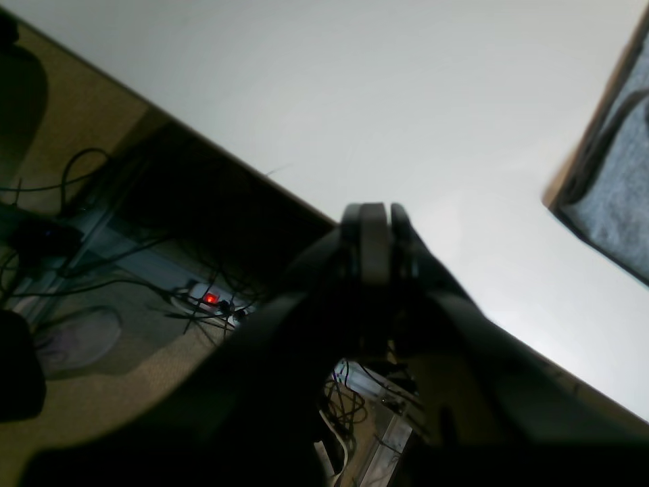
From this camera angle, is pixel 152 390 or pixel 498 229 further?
pixel 152 390

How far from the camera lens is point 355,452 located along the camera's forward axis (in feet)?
3.06

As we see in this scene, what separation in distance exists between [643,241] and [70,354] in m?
1.04

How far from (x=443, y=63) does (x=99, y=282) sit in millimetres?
909

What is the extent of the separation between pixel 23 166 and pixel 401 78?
1032mm

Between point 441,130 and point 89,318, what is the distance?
0.93 m

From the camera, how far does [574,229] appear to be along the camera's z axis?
0.691 feet

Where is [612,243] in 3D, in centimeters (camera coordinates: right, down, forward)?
(18.0, 0.0, 20.8)

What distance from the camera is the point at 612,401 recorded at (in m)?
0.20

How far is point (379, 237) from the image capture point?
10.3cm

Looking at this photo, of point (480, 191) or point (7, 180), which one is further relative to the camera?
point (7, 180)

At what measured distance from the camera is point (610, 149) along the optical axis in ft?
0.70

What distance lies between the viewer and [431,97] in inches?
8.49

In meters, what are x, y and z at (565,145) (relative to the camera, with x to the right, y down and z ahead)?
(0.157, -0.064, 0.220)

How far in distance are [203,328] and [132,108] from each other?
1.886 feet

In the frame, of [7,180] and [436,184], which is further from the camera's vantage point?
[7,180]

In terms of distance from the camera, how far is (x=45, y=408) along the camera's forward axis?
0.86 m

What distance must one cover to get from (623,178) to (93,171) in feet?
3.43

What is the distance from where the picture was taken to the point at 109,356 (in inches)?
34.95

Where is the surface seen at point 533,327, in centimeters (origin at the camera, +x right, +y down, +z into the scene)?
(12.1, 4.9, 19.7)

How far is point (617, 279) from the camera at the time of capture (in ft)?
0.69
